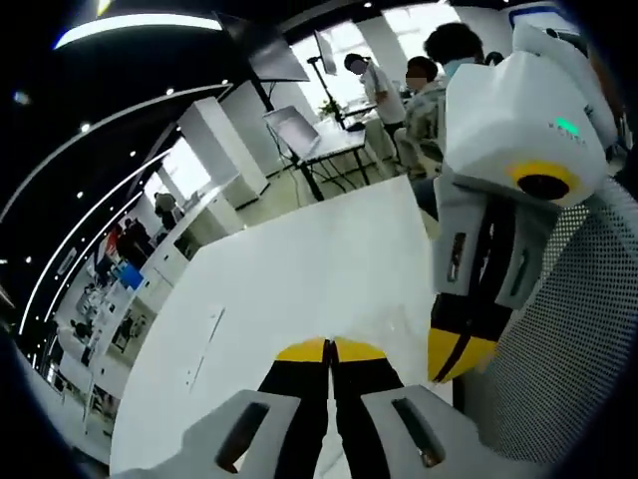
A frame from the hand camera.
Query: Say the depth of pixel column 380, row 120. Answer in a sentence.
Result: The z-distance from the camera to pixel column 380, row 120 is 186.2 centimeters.
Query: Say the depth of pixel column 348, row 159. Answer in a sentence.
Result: The z-distance from the camera to pixel column 348, row 159 is 275.3 centimeters.
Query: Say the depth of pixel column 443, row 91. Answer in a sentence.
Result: The z-distance from the camera to pixel column 443, row 91 is 92.9 centimeters.
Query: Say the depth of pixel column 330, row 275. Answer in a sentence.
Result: The z-distance from the camera to pixel column 330, row 275 is 47.7 centimeters.
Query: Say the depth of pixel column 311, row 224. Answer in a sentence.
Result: The z-distance from the camera to pixel column 311, row 224 is 69.8 centimeters.
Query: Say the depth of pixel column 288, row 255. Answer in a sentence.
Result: The z-distance from the camera to pixel column 288, row 255 is 62.2 centimeters.
